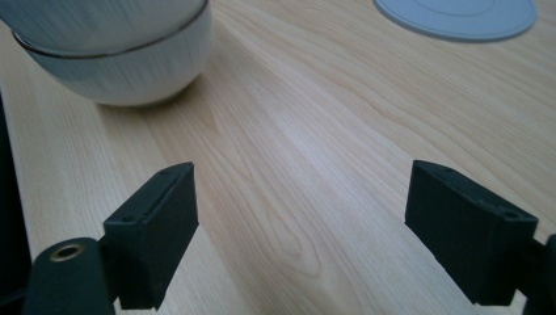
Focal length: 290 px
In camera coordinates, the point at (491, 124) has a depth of 0.20 m.
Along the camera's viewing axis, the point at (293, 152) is 0.19 m out.
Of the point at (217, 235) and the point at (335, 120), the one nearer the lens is the point at (217, 235).
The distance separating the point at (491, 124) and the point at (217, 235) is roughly 0.20 m.
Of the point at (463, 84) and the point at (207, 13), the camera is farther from the point at (463, 84).
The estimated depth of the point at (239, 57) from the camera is 0.25 m.
